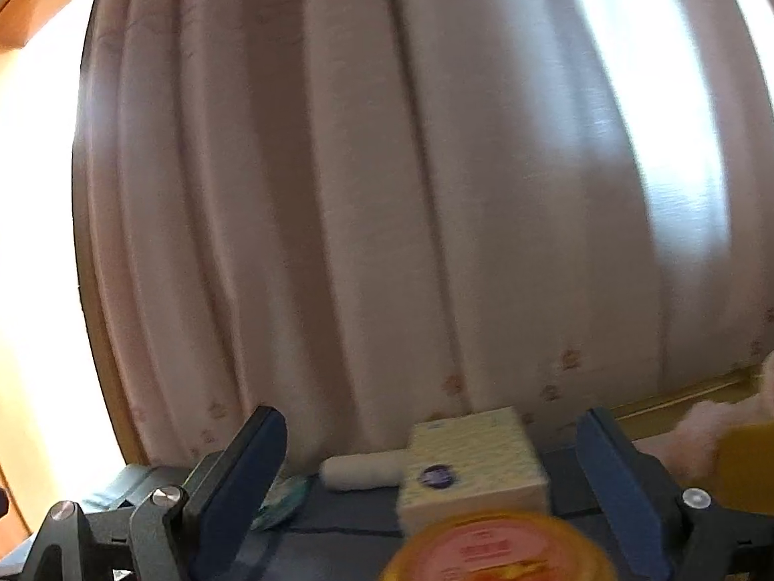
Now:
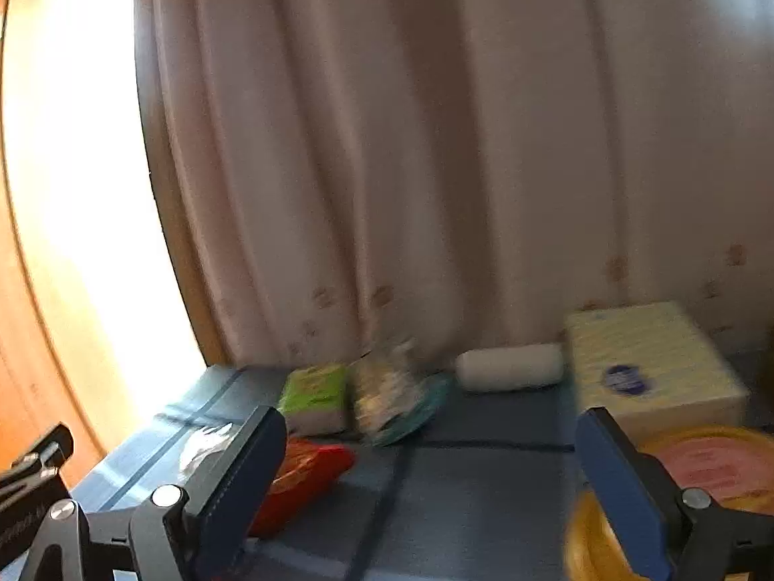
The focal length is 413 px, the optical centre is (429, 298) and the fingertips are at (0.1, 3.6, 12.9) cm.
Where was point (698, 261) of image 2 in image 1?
[534, 368]
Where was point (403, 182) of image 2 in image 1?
[270, 318]
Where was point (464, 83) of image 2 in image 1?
[318, 235]
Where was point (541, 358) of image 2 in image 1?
[391, 461]
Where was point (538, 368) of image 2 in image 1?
[388, 470]
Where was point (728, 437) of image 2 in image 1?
[513, 519]
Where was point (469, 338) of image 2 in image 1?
[336, 447]
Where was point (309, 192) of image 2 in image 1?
[203, 321]
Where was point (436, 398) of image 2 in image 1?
[298, 494]
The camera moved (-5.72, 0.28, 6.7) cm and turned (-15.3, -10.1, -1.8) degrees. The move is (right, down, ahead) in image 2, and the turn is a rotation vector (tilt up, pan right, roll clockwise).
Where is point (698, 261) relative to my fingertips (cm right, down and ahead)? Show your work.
Same point in image 1: (534, 368)
Lens distortion: too large to triangulate
Depth: about 27.0 cm
Right of the camera: about 20.9 cm
Down from the camera: about -2.9 cm
Offset = (right, down, depth) - fingertips = (20.9, -2.9, 27.0) - (0.1, 3.6, 12.9) = (20.8, -6.5, 14.1) cm
Is that point where the fingertips would close? no
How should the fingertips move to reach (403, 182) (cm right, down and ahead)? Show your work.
Same point in image 1: (270, 318)
Lens distortion: too large to triangulate
Depth: about 28.4 cm
Right of the camera: about -1.8 cm
Down from the camera: about -8.2 cm
Offset = (right, down, depth) - fingertips = (-1.8, -8.2, 28.4) - (0.1, 3.6, 12.9) = (-1.9, -11.8, 15.5) cm
Is that point where the fingertips would close? no
